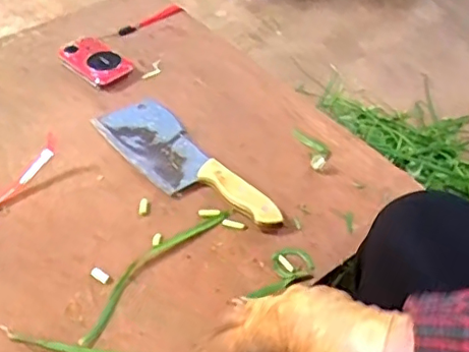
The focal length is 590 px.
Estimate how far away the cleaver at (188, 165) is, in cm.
68.6
